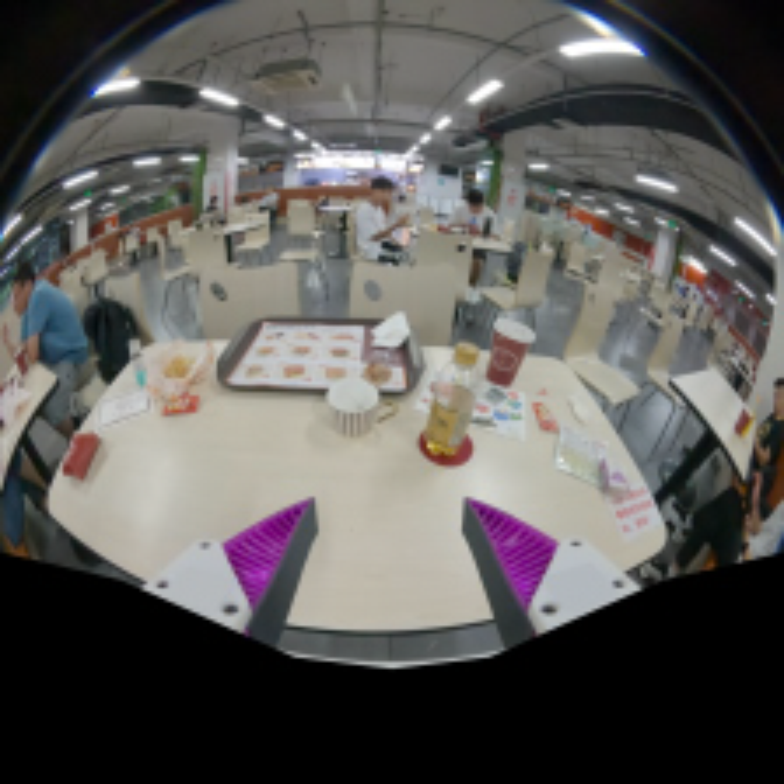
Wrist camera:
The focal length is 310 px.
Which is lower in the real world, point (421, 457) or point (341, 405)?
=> point (421, 457)
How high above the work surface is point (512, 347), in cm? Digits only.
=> 9.7
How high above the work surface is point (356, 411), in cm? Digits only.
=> 5.4
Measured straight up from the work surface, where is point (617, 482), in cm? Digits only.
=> 2.5
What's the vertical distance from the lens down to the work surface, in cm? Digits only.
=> 36.0
